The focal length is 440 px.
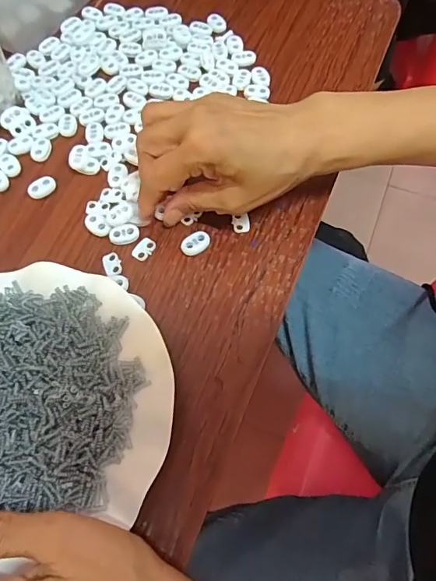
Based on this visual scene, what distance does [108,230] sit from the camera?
0.339 m

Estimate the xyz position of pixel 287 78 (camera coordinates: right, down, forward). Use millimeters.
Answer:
(63, -193, 403)

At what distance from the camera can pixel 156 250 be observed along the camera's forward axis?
336mm

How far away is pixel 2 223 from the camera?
1.164ft

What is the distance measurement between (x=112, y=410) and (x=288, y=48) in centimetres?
36.0

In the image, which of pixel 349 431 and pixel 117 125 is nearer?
pixel 117 125

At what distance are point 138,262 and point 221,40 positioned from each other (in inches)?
9.35

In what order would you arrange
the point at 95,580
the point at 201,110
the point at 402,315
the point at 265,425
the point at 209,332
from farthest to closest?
the point at 265,425 > the point at 402,315 > the point at 209,332 > the point at 201,110 > the point at 95,580

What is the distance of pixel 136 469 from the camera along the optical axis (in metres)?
0.257

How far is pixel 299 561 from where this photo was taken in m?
0.364

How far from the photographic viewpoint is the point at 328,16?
43.4 centimetres

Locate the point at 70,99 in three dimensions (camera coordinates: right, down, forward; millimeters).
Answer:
(-131, -170, 393)

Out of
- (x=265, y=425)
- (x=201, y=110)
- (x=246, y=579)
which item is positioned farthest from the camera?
(x=265, y=425)

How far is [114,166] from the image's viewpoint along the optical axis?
1.190 ft

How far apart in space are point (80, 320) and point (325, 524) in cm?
28.2

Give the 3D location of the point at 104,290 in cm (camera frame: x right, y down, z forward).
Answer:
(-7.6, 0.0, 29.8)

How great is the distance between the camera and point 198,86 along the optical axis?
0.396m

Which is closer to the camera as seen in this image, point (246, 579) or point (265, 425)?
point (246, 579)

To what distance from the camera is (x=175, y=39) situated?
16.28 inches

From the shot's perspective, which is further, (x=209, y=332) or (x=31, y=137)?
(x=31, y=137)

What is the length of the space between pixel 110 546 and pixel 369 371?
296 millimetres

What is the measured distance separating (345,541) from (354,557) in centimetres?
1.5

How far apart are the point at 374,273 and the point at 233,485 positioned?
0.577 metres
